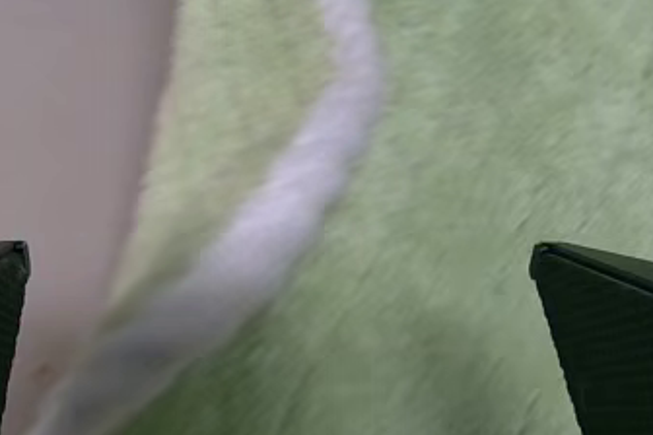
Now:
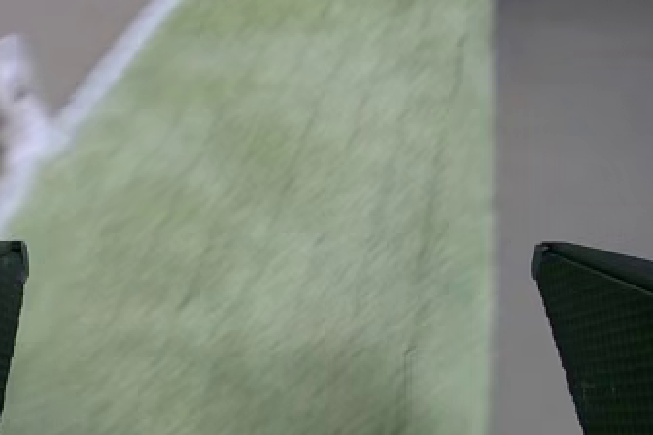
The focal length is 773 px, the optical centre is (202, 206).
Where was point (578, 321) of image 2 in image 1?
on the gripper
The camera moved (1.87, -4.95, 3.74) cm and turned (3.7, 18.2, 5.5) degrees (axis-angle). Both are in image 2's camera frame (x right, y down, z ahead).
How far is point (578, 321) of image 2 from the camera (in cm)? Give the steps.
In image 1: it moves with the camera, so can't triangulate
Estimated depth ≈ 9.3 cm
